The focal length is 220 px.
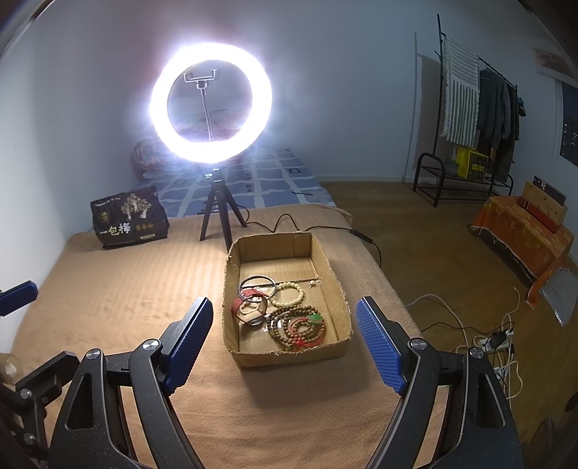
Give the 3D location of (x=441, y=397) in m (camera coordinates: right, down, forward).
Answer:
(0.239, 0.241, 0.209)

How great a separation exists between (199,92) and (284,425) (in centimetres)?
58.8

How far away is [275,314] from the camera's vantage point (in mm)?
361

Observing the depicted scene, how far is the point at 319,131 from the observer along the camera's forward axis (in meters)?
1.611

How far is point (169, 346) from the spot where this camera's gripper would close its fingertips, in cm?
7.5

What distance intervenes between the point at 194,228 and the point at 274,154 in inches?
38.93

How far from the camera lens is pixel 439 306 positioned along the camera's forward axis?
2.363 ft

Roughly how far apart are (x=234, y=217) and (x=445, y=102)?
1.797m

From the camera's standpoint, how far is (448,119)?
3.890 feet

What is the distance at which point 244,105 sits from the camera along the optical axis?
0.373 m

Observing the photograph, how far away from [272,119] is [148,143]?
3.059 ft

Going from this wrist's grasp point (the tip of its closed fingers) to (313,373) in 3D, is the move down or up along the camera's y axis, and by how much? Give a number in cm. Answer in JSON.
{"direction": "down", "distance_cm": 15.6}

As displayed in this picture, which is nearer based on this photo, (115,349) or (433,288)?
(115,349)

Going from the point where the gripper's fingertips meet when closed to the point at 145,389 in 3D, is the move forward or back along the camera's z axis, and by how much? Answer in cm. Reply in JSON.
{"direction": "back", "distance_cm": 8.2}

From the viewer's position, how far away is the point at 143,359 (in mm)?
59

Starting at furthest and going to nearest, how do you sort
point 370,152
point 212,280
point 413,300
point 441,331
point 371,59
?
point 370,152 → point 371,59 → point 413,300 → point 441,331 → point 212,280

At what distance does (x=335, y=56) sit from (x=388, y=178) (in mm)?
1213

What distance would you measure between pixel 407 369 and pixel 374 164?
6.703ft

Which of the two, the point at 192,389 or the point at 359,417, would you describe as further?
the point at 192,389

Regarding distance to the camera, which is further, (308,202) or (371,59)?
(371,59)

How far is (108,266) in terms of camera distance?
1.516ft

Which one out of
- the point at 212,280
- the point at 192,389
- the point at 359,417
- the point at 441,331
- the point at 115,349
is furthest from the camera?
the point at 441,331

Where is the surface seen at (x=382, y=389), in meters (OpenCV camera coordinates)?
(0.140, 0.215, 0.243)

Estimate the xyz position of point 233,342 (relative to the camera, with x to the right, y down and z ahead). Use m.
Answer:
(-0.074, 0.147, 0.289)

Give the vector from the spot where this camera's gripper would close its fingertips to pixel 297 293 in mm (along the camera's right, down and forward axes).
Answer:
(22, 63, 275)

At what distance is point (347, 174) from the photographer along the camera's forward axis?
1.843m

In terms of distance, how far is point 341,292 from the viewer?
328 mm
